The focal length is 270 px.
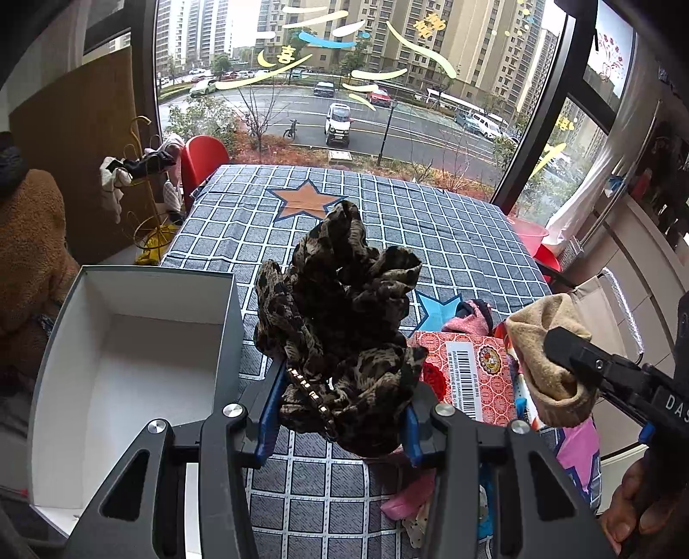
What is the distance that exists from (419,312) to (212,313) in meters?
0.270

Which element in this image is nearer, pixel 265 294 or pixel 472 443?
pixel 472 443

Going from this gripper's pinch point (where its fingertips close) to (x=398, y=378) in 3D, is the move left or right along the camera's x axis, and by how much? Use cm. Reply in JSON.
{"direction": "right", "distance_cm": 2.0}

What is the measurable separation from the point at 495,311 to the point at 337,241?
1.276 feet

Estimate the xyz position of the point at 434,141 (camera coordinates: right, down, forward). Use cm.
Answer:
(42.0, -66.2, 95.3)

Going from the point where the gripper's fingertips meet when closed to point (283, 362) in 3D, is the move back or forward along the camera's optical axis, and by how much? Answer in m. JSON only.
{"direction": "back", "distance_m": 0.029}

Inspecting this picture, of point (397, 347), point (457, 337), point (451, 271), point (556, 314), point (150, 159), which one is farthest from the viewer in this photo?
point (150, 159)

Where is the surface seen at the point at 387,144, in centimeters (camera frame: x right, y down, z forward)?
(21.0, -63.3, 98.0)

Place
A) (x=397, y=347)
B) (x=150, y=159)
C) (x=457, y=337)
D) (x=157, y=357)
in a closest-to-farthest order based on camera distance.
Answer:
(x=397, y=347)
(x=457, y=337)
(x=157, y=357)
(x=150, y=159)

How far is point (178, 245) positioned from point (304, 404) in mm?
385

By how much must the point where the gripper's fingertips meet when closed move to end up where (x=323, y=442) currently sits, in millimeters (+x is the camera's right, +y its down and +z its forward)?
(-15, 116, 108)

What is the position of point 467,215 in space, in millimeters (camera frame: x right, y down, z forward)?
(311, -188, 561)

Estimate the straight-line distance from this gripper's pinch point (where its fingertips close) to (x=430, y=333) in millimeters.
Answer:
70

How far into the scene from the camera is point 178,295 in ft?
0.800

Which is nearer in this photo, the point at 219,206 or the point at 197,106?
the point at 219,206

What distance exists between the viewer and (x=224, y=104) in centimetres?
79.6

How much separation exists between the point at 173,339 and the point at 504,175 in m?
1.435

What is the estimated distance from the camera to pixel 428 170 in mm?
1078

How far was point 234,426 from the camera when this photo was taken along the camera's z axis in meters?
0.069

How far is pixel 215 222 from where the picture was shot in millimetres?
411

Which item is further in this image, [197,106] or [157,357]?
[197,106]

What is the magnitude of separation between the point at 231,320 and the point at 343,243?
16.6 centimetres

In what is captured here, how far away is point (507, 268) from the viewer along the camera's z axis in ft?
1.520

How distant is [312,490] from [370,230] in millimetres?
405

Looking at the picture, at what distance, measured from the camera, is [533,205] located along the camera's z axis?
1.092 meters

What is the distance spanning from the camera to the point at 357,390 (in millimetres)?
86

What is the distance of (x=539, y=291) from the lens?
0.429 meters
